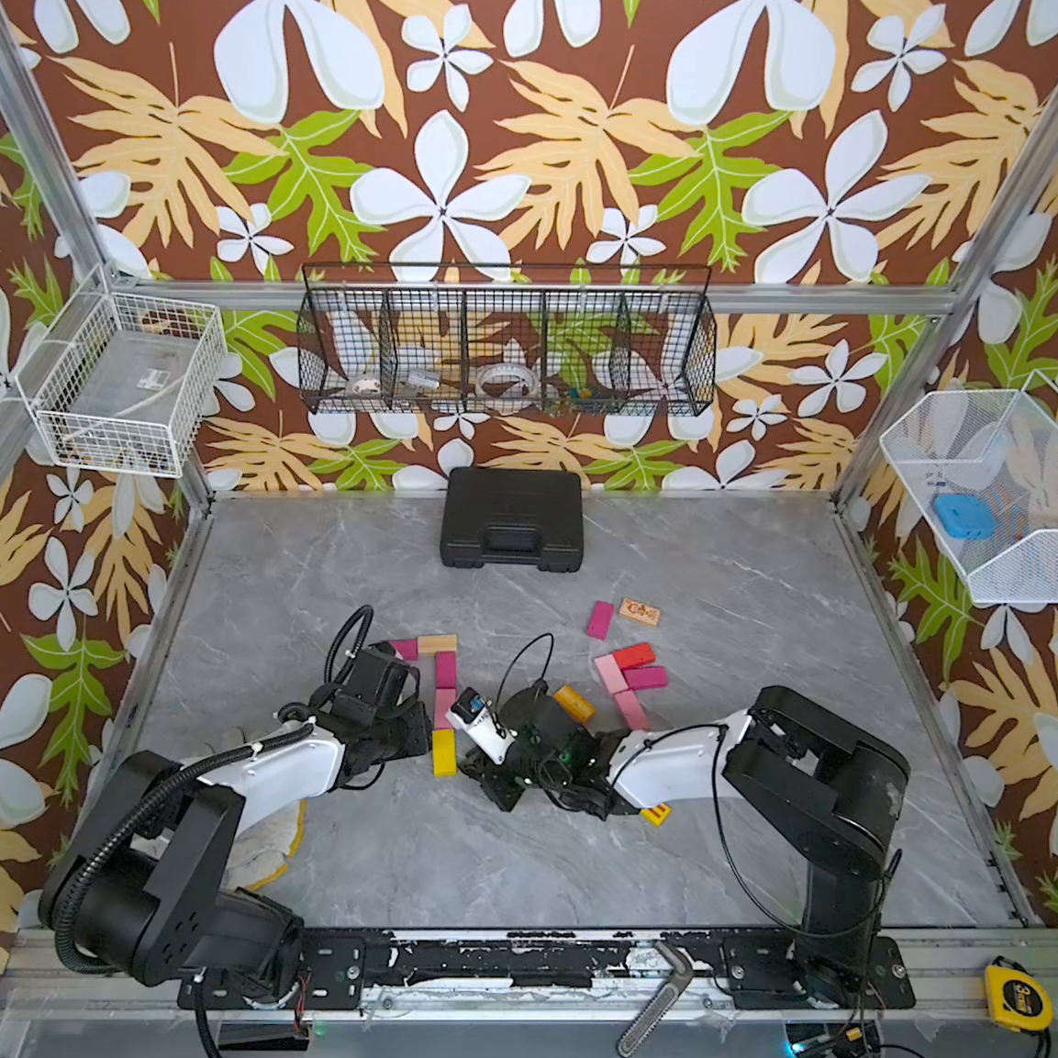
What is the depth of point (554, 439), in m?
1.175
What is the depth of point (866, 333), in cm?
101.7
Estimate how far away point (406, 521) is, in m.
1.195
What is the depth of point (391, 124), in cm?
78.9
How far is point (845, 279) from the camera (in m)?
0.949
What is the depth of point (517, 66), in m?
0.745
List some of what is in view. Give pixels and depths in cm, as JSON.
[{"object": "blue object in basket", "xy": [959, 517], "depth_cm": 83.7}, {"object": "grey metal bracket", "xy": [644, 1027], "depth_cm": 71.7}, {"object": "black wire basket", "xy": [409, 337], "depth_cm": 98.9}, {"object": "monkey picture wood block", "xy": [632, 609], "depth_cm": 105.9}, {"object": "yellow tape measure", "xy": [1015, 999], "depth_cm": 72.1}, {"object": "white mesh basket", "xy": [1030, 503], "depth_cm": 83.0}]
